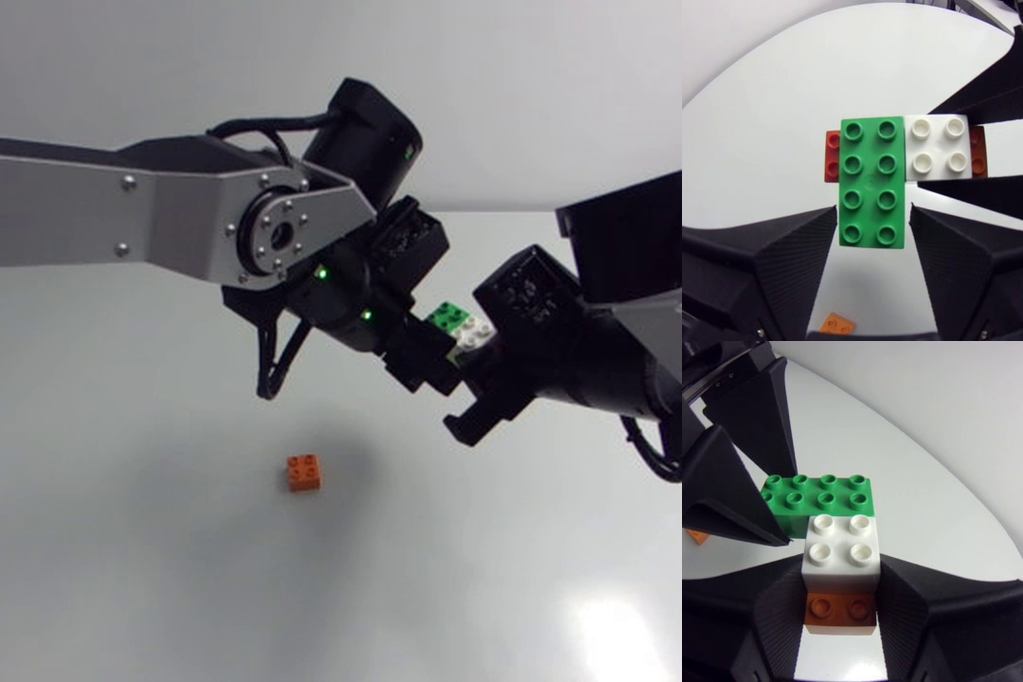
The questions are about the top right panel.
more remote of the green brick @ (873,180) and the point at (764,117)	the point at (764,117)
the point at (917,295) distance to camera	21.8 centimeters
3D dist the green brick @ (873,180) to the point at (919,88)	33.1 centimeters
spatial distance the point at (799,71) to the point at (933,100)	28.2 centimeters
